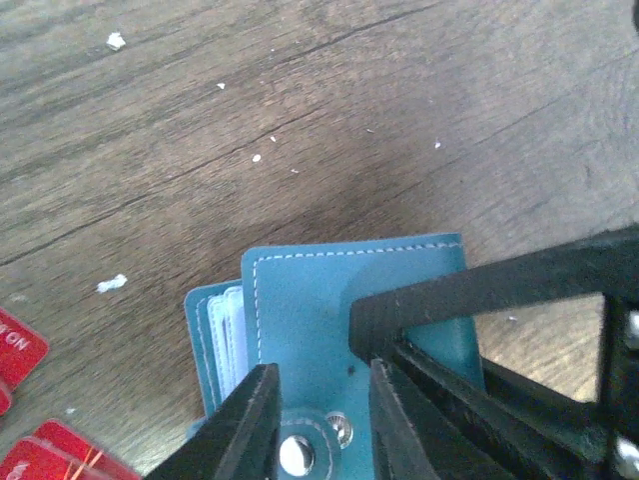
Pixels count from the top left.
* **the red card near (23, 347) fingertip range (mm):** 90
